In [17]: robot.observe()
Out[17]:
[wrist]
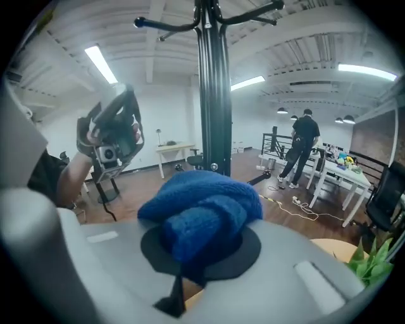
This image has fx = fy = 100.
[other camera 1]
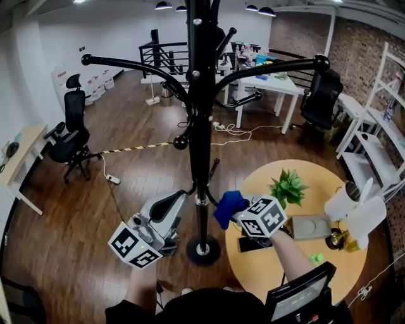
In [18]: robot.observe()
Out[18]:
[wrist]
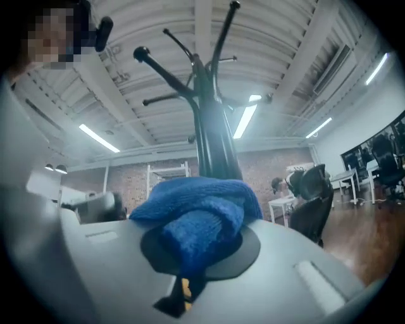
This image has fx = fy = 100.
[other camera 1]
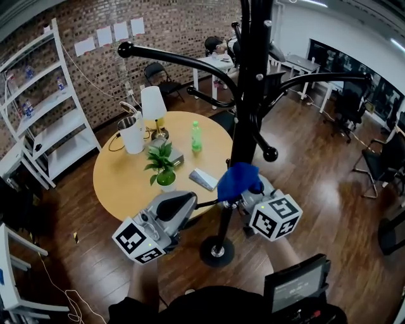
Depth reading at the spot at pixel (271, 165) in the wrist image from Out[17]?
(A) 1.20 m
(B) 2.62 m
B
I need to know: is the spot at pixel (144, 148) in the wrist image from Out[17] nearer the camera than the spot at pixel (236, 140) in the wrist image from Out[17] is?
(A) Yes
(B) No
A
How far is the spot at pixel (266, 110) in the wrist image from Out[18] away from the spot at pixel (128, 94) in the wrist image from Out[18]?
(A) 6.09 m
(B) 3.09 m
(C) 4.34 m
B
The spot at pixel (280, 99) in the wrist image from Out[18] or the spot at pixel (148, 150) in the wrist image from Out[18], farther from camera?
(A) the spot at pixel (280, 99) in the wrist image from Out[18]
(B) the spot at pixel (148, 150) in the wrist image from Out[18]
B
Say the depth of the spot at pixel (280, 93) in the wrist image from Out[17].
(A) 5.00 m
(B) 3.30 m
B
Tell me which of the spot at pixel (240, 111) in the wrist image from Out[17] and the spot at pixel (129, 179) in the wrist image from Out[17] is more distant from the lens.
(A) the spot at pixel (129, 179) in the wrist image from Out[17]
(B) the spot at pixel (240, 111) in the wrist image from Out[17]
B
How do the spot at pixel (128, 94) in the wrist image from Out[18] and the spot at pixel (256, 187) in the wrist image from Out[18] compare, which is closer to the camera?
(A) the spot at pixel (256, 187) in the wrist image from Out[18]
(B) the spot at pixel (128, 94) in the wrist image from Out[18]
B
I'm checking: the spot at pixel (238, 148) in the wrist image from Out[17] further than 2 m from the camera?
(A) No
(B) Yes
B
